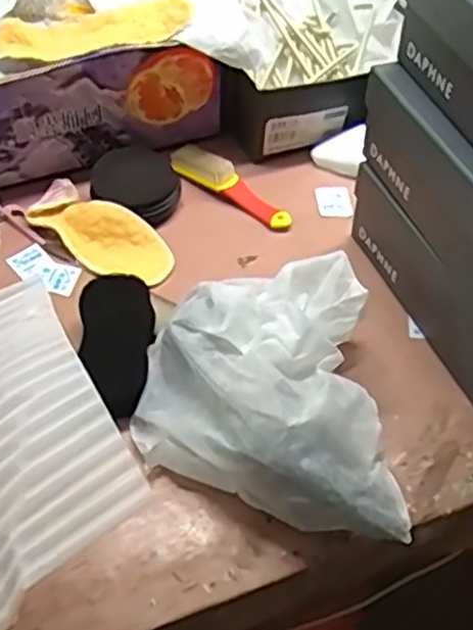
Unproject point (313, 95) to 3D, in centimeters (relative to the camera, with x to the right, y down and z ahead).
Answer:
(8.5, -24.3, 80.8)

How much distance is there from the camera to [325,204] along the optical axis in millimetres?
799

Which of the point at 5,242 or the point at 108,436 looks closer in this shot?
the point at 108,436

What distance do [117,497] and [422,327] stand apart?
371 millimetres

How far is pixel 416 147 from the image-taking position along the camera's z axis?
24.84 inches

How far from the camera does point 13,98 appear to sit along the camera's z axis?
2.351 ft

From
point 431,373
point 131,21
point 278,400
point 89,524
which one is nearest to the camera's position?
point 89,524

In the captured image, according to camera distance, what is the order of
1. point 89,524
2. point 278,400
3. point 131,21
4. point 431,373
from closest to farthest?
point 89,524, point 278,400, point 431,373, point 131,21

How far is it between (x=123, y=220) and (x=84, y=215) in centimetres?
4.2

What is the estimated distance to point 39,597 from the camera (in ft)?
1.711

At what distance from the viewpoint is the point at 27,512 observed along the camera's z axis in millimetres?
414

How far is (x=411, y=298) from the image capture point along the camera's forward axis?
26.83 inches

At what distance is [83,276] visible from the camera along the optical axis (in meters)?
0.722

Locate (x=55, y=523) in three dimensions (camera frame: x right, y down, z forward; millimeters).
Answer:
(-96, 111, 406)

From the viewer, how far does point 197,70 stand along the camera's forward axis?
0.792 m

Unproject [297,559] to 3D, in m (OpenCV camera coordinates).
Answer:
(0.045, 0.177, 0.552)

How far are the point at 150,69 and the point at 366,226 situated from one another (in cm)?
27.6

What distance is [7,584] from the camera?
1.331ft

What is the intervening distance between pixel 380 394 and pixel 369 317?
92mm

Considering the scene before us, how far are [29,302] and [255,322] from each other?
177 mm

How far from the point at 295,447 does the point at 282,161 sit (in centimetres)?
42.0

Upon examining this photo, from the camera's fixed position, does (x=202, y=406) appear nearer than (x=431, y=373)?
Yes

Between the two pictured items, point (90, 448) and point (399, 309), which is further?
point (399, 309)
